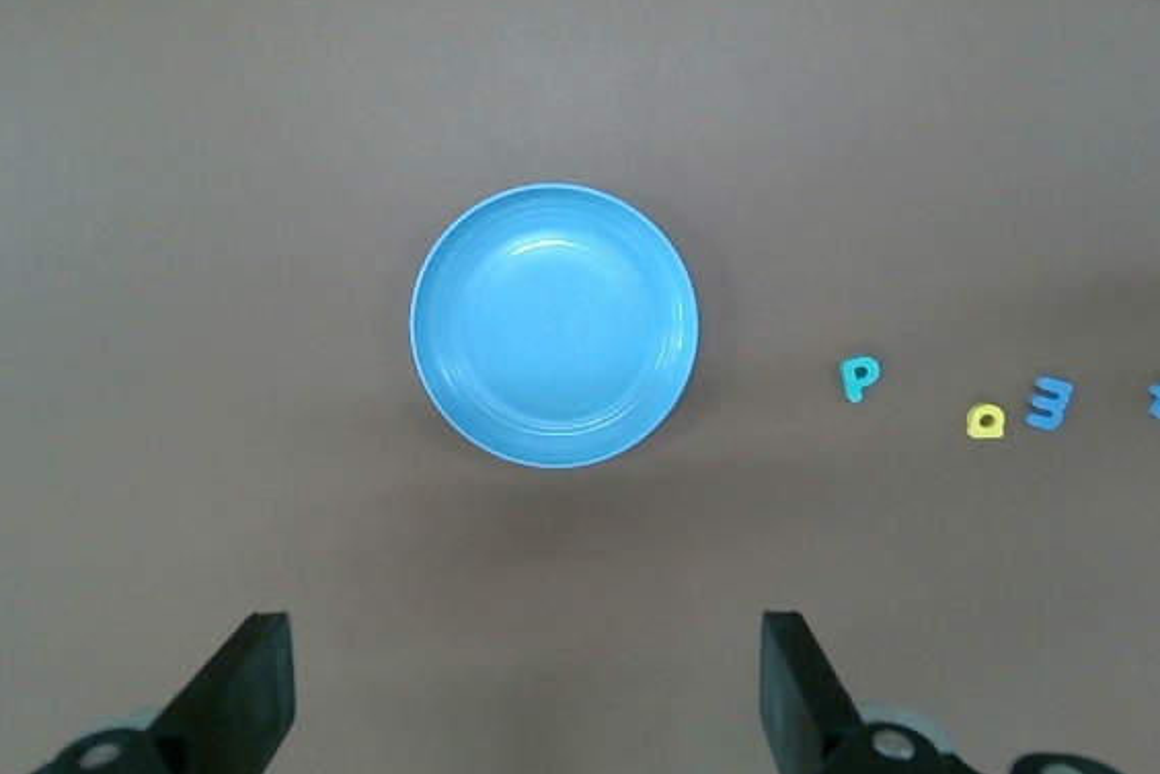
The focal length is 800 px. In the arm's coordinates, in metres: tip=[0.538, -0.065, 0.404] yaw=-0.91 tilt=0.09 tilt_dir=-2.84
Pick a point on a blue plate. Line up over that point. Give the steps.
Blue plate: pixel (553, 325)
Where the gripper would land: (583, 317)
Error right in the image ≈ -0.021 m
Error up in the image ≈ -0.005 m
Image right, in the arm's axes = (cos(yaw), sin(yaw)) = (cos(-0.91), sin(-0.91)) = (0.614, -0.790)
Image up, in the arm's axes = (-sin(yaw), cos(yaw)) = (0.790, 0.614)
Move = error right × image right + error up × image up = -0.021 × (0.614, -0.790) + (-0.005) × (0.790, 0.614) = (-0.017, 0.014) m
Goal = tip + move = (0.538, -0.065) + (-0.017, 0.014) = (0.521, -0.051) m
Length of the move = √((-0.017)² + 0.014²) = 0.022 m
Already lined up (within 0.02 m)? 0.022 ≥ 0.02, so no
